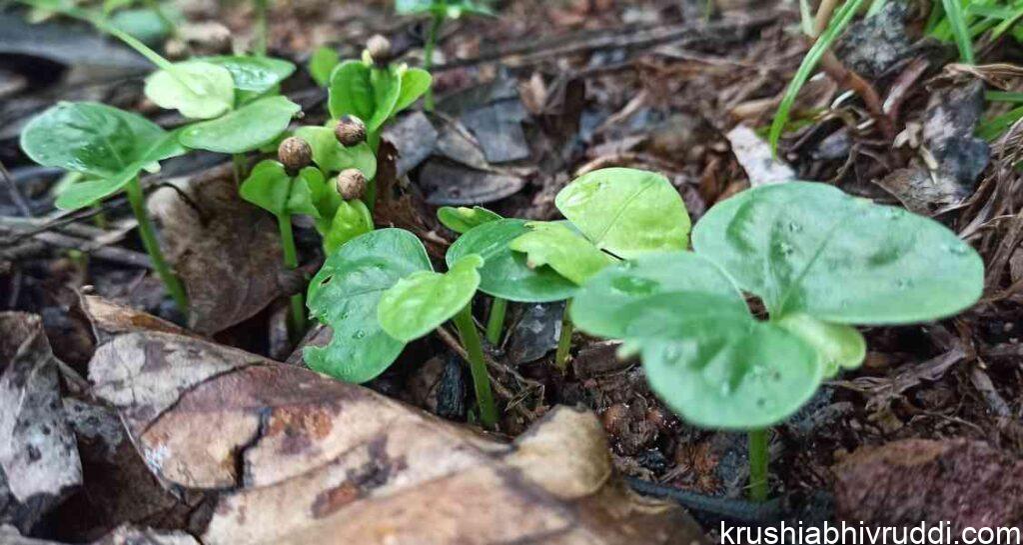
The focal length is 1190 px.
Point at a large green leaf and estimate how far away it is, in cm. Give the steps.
Pixel: (838, 256)
Endpoints: (696, 227), (981, 285)
Size in pixels = sqrt((981 - 696)**2 + (285 - 227)**2) = 291 px
Physical size ~ 4.2 cm
Depth = focal length * physical size / size in pixels = 1190 * 4.2 / 291 = 17.2 cm
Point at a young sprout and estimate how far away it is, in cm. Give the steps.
Pixel: (798, 293)
Endpoints: (583, 330), (970, 247)
Size in pixels = sqrt((970 - 583)**2 + (330 - 247)**2) = 396 px
Physical size ~ 5.6 cm
Depth = focal length * physical size / size in pixels = 1190 * 5.6 / 396 = 16.8 cm
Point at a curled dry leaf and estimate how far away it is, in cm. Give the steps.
Pixel: (222, 252)
Endpoints: (196, 178), (245, 318)
Size in pixels = sqrt((245 - 196)**2 + (318 - 178)**2) = 148 px
Physical size ~ 3.1 cm
Depth = focal length * physical size / size in pixels = 1190 * 3.1 / 148 = 24.9 cm
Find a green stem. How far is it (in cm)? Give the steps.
Pixel: (155, 245)
Endpoints: (128, 182), (185, 313)
Size in pixels = sqrt((185 - 128)**2 + (313 - 182)**2) = 143 px
Physical size ~ 2.9 cm
Depth = focal length * physical size / size in pixels = 1190 * 2.9 / 143 = 24.1 cm
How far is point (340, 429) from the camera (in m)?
0.183
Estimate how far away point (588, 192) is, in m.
0.204
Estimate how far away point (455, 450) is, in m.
0.173
